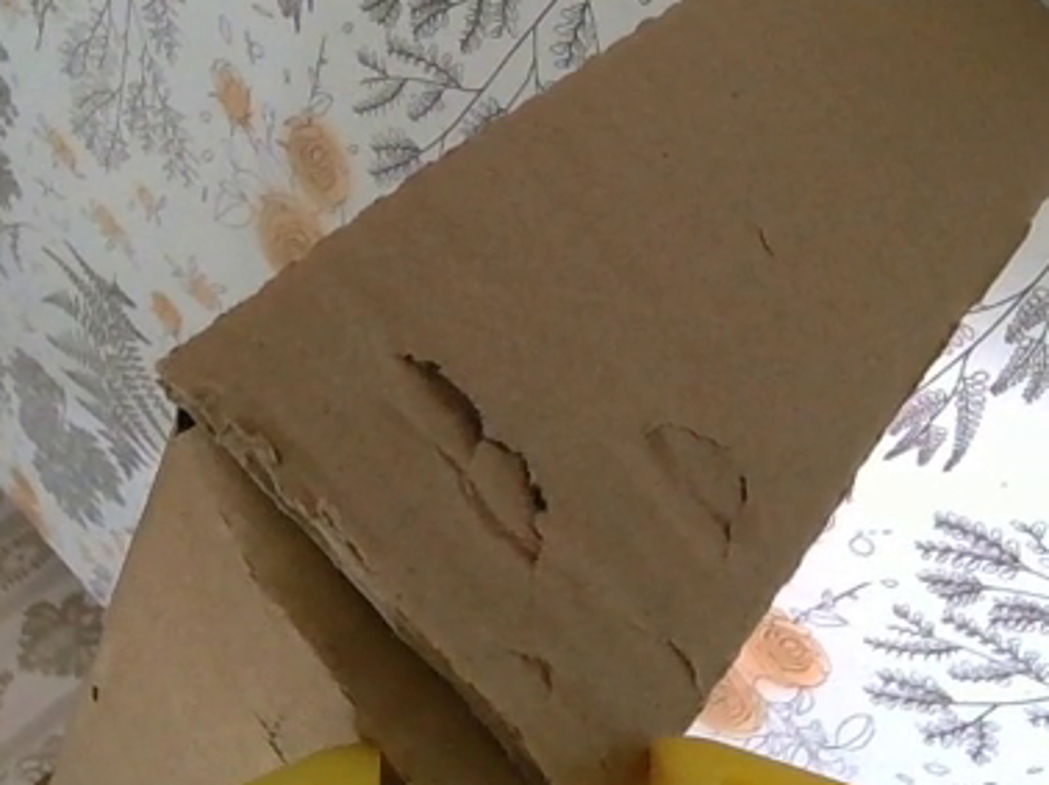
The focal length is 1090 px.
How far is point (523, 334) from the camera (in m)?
0.104
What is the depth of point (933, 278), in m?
0.134
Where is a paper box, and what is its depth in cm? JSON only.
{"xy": [553, 411], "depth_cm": 10.2}
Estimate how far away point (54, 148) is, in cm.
44.5
